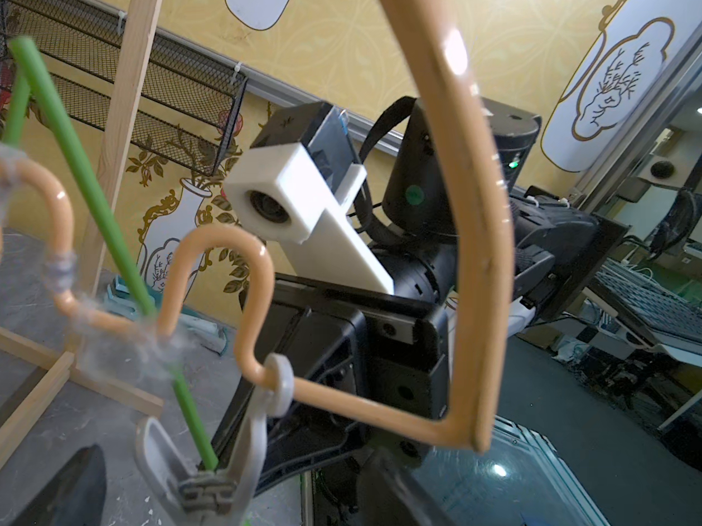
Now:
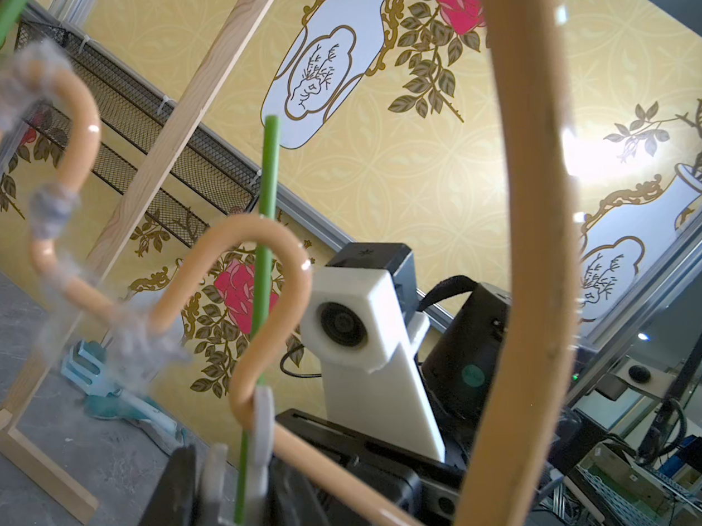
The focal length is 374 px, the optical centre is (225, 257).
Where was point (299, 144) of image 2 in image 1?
[272, 21]
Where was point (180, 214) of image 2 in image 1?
[172, 134]
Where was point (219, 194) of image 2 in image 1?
[201, 104]
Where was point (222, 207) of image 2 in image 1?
[207, 117]
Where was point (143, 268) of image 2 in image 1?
[151, 196]
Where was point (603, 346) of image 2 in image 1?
[625, 149]
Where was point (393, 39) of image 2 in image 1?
out of view
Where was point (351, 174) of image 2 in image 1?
[334, 38]
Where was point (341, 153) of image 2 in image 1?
[319, 17]
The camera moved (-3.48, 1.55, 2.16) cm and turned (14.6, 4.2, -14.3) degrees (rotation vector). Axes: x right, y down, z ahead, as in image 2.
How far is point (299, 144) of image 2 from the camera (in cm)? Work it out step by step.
In image 1: (272, 21)
Lens distortion: small, but non-square pixels can throw off triangulation
Depth ≈ 65.7 cm
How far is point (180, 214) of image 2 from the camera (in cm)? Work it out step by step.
In image 1: (172, 134)
Lens distortion: small, but non-square pixels can throw off triangulation
Depth ≈ 69.4 cm
